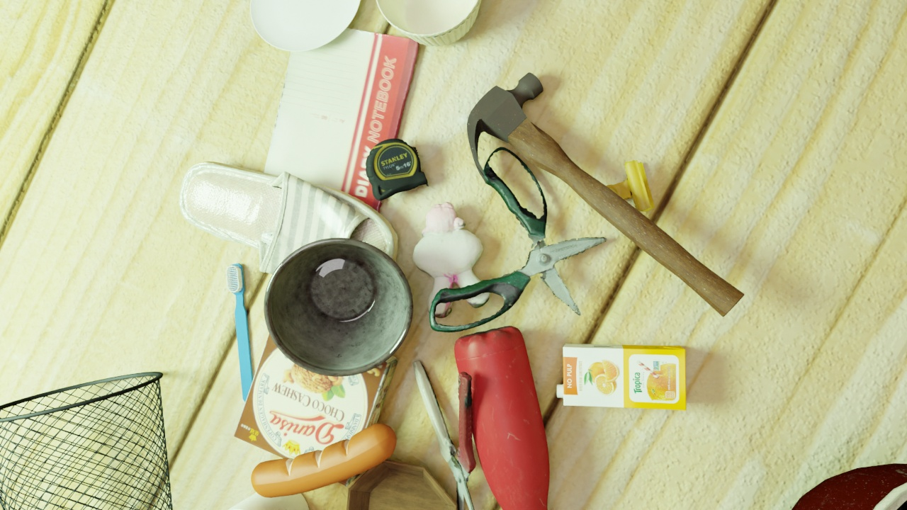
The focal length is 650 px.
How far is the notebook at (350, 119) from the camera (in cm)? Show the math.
Opposite edges: (358, 29), (319, 184)
Real span across the line of sight ≈ 18.3 cm
Span in the image = √((358 - 319)² + (184 - 29)²) = 160 px
Depth = focal length · real span / span in the image = 650 · 18.3 / 160 = 74.3 cm
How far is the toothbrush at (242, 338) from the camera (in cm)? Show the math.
Opposite edges: (234, 263), (246, 399)
Real span across the line of sight ≈ 16.1 cm
Span in the image = √((246 - 234)² + (399 - 263)²) = 137 px
Depth = focal length · real span / span in the image = 650 · 16.1 / 137 = 76.4 cm
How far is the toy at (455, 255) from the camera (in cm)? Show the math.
Opposite edges: (438, 204), (480, 306)
Real span across the line of sight ≈ 11.9 cm
Span in the image = √((480 - 438)² + (306 - 204)²) = 110 px
Depth = focal length · real span / span in the image = 650 · 11.9 / 110 = 70.3 cm
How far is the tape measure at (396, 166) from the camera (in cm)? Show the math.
Opposite edges: (384, 140), (402, 191)
Real span across the line of sight ≈ 5.9 cm
Span in the image = √((402 - 384)² + (191 - 140)²) = 54 px
Depth = focal length · real span / span in the image = 650 · 5.9 / 54 = 71.0 cm
